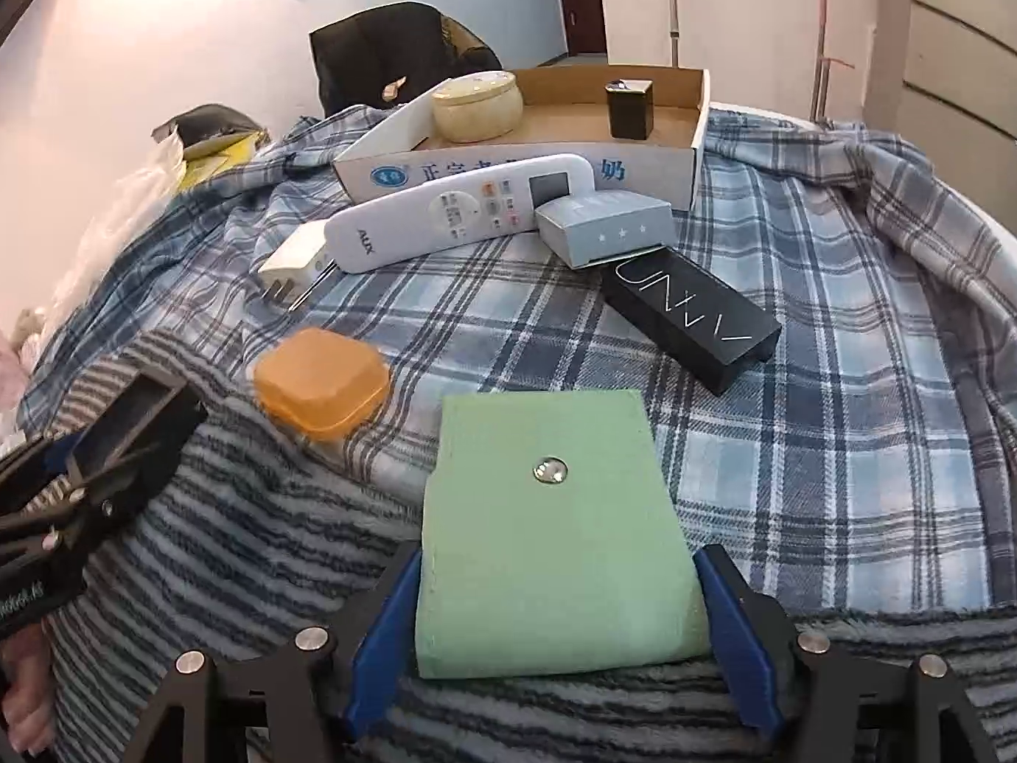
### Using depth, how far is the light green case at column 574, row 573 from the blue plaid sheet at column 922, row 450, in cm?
~14.0 cm

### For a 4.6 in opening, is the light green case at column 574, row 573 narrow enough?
yes

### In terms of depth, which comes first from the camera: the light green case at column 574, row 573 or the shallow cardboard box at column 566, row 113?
the light green case

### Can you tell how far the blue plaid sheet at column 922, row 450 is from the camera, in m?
~0.132 m

